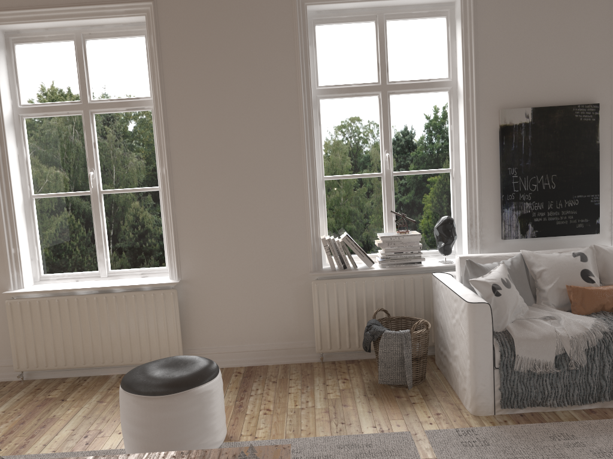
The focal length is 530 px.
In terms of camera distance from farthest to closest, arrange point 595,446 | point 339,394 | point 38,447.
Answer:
point 339,394 > point 38,447 > point 595,446

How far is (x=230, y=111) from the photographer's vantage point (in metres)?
3.69

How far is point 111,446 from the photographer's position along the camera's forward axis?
9.23ft

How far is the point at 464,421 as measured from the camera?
2.84 m

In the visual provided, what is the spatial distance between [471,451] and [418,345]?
3.03 ft

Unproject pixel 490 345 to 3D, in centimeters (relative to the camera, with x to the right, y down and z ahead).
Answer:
(99, 62, 285)

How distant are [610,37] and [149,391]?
12.1 feet

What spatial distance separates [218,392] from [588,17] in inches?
135

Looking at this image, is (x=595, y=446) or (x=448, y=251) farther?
(x=448, y=251)

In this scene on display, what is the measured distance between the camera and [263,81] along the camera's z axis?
367cm

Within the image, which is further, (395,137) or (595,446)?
(395,137)

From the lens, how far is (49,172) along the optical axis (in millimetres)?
3935

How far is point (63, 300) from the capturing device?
148 inches

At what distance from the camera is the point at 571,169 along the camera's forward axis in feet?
12.1

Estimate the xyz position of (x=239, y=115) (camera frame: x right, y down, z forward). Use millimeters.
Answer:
(-464, -797, 3690)

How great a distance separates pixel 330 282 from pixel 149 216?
1439 millimetres

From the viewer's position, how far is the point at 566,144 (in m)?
3.68

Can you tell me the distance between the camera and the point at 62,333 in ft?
12.4

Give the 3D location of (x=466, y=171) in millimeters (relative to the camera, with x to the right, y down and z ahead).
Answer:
(1133, -415, 3771)

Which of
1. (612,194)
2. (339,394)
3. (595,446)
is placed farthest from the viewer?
(612,194)

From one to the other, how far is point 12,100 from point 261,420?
288cm

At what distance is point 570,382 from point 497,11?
2442 millimetres

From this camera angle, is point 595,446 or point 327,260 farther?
point 327,260
